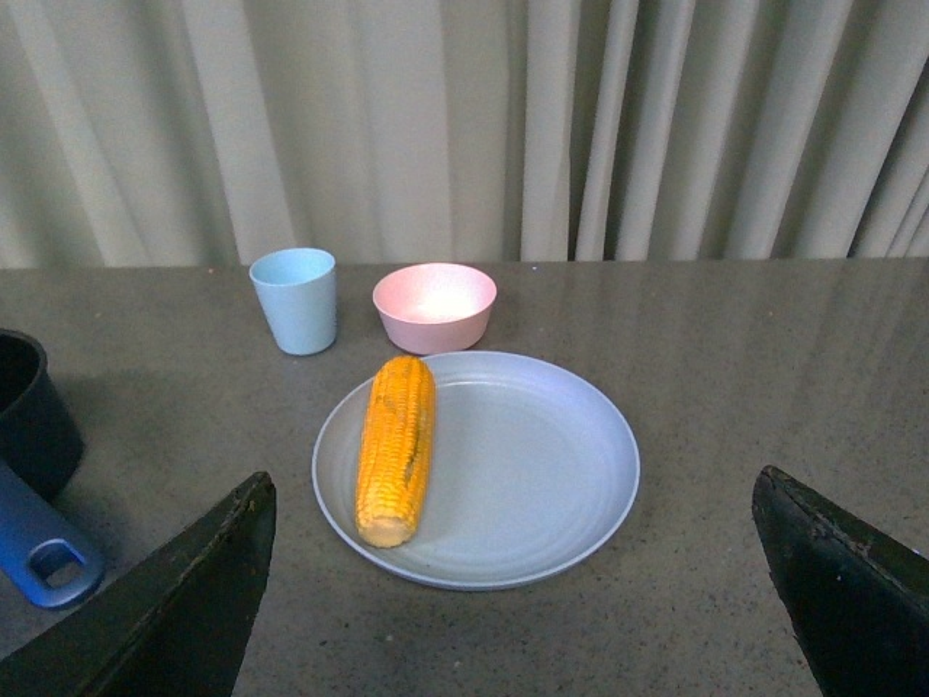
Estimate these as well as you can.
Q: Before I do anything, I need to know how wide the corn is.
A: Roughly 0.046 m.
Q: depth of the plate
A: Roughly 0.406 m.
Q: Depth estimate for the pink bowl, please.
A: Roughly 0.602 m.
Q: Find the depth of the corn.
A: Roughly 0.367 m.
